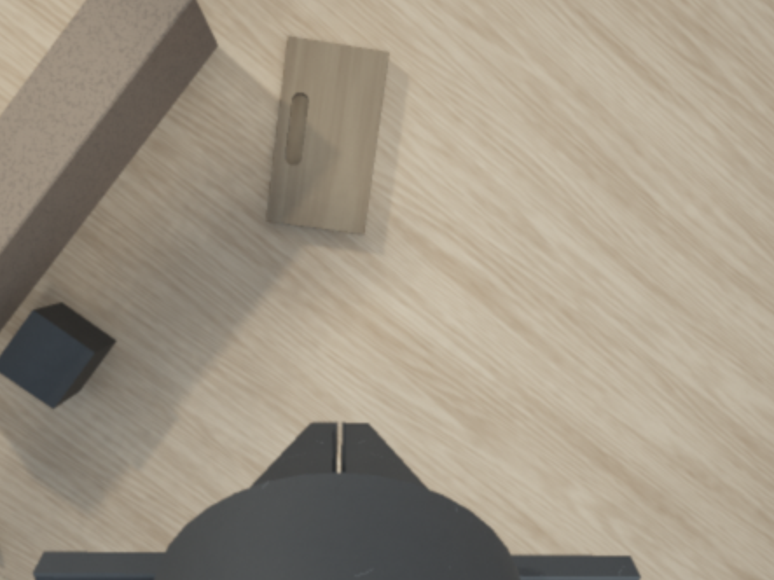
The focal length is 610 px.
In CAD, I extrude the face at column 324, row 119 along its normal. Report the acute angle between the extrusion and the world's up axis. About 0°.
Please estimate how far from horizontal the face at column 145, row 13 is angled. About 0°.
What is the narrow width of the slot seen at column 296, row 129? About 0.8 centimetres.
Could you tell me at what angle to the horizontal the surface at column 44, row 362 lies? About 0°.
